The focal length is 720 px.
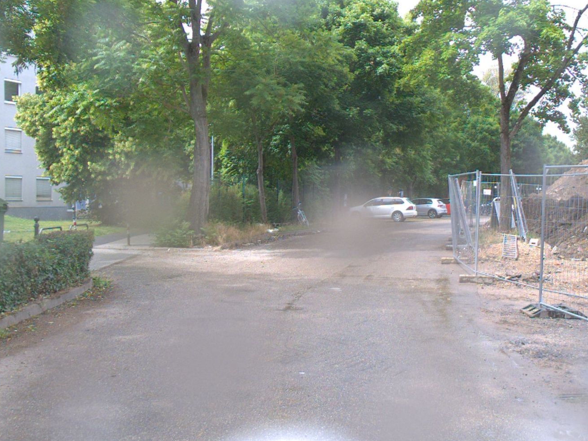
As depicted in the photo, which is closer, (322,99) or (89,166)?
(322,99)

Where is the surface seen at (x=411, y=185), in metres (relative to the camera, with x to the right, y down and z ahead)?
(9.50, -2.70, 58.14)

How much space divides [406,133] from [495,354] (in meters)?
29.3

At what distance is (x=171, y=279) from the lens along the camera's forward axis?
13811mm

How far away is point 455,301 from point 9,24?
724cm

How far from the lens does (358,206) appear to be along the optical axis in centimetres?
4437

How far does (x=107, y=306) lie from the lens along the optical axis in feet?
33.9

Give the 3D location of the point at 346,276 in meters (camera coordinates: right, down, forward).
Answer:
(1.05, 1.06, 14.34)

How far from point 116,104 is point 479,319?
45.7 feet

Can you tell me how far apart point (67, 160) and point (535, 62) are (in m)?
21.4

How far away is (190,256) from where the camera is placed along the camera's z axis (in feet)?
61.1

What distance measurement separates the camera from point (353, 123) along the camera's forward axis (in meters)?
33.2

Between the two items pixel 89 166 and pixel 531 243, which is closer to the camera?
pixel 531 243

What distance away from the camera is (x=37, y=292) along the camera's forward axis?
32.8ft

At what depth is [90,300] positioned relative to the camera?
35.8 ft

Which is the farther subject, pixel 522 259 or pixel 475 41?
pixel 475 41

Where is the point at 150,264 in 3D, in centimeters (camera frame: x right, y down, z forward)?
(-324, 95, 1670)

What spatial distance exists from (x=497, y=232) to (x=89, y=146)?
21.4m

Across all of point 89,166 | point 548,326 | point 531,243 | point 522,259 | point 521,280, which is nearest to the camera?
point 548,326

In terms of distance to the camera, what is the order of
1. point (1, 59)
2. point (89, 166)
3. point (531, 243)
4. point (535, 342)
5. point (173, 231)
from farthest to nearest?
1. point (89, 166)
2. point (173, 231)
3. point (531, 243)
4. point (1, 59)
5. point (535, 342)

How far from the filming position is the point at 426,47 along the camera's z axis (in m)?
21.7

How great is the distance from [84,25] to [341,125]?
2417 cm

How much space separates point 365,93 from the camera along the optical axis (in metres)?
32.2
